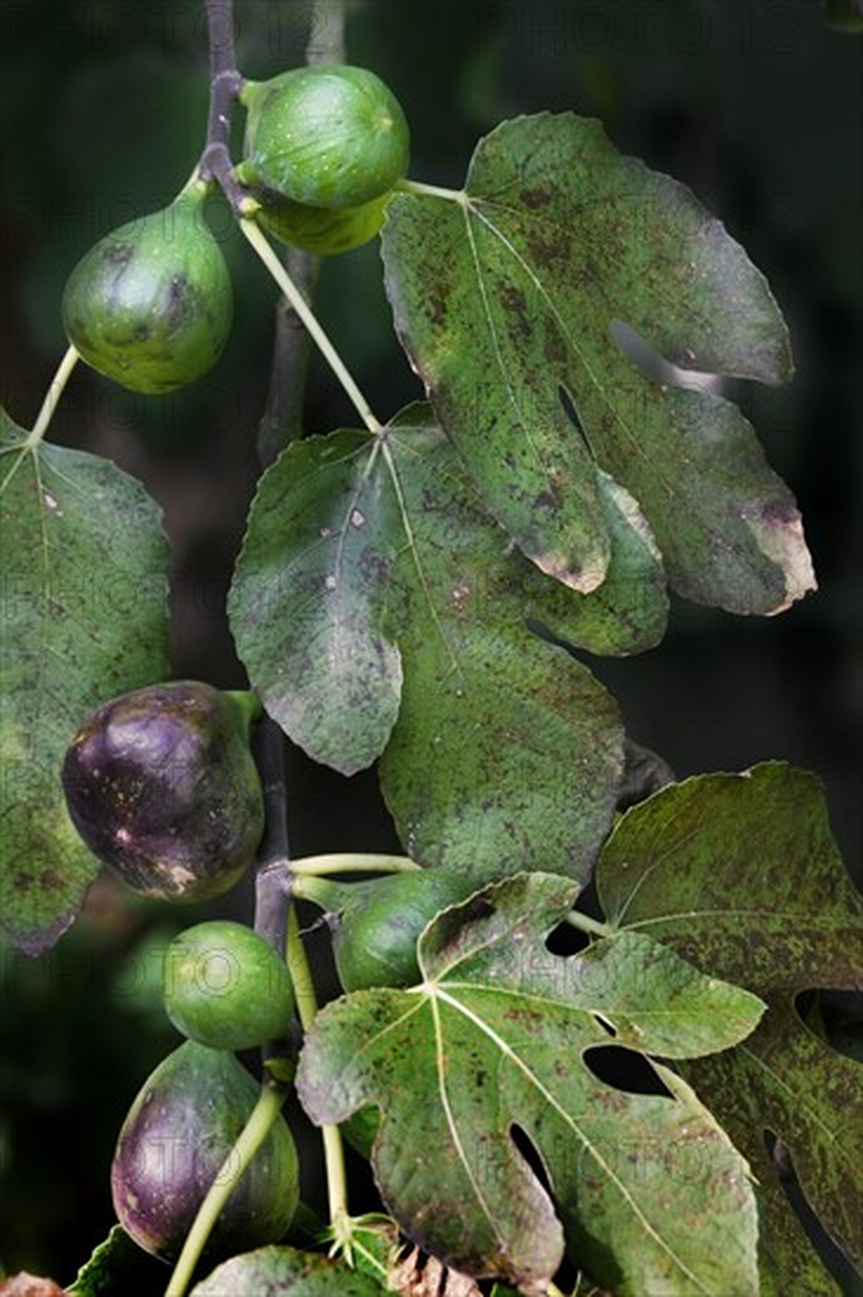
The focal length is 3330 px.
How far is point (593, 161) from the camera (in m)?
0.74
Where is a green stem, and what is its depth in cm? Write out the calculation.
Position in the image: (307, 1019)
Edge pixels: (291, 906), (343, 1232)
Size in pixels = sqrt((343 - 291)^2 + (1232 - 906)^2) = 330 px
True size ≈ 6.9 cm
Distance from the camera = focal length * true size / size in pixels = 3330 * 6.9 / 330 = 69.6 cm
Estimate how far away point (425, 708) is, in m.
0.72
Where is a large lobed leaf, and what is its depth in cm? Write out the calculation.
Position in the image: (567, 364)
Edge pixels: (472, 161), (755, 609)
Size in pixels = sqrt((755 - 472)^2 + (609 - 161)^2) = 530 px
True size ≈ 11.8 cm
Distance from the camera = focal length * true size / size in pixels = 3330 * 11.8 / 530 = 74.1 cm
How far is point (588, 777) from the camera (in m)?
0.72
